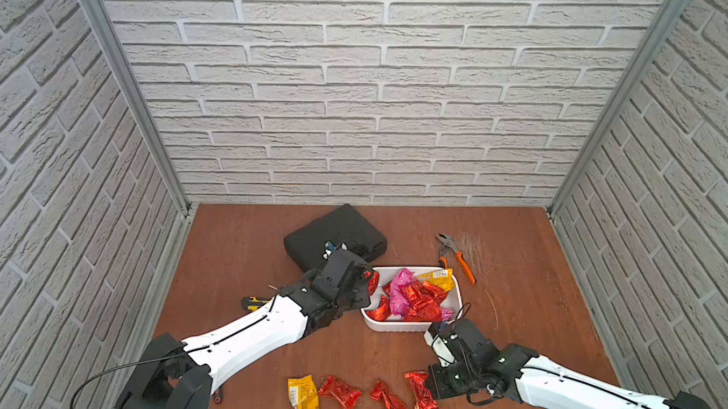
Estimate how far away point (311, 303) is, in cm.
61.3
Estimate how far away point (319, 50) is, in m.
0.896
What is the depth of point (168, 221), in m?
1.190
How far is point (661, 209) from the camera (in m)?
0.846
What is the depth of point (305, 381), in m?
0.828
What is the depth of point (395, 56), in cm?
90.4
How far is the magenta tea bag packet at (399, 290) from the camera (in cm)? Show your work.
Edge pixels: (393, 311), (405, 268)
Actual size: about 11.4 cm
Size in the image = sqrt((405 - 393)^2 + (311 - 268)^2) = 45 px
Focal length: about 390 px
Distance = focal length * actual size / size in the image = 390 * 11.4 / 45 = 98.8 cm
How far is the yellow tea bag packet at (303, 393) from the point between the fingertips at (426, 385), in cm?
26.4
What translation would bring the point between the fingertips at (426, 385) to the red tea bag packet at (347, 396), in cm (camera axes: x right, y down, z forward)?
-17.2, 1.6, -2.2
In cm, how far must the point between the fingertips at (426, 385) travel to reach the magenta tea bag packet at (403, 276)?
26.4
